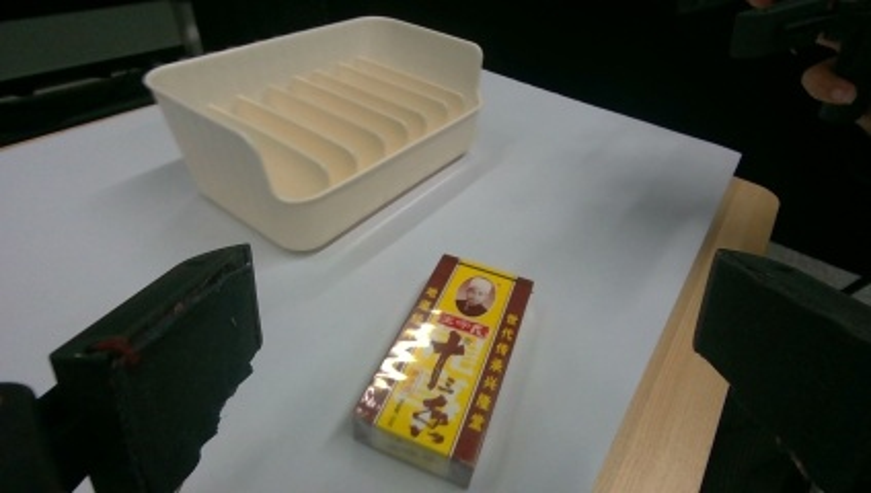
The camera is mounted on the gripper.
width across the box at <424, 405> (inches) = 2.2
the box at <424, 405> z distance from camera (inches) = 8.0
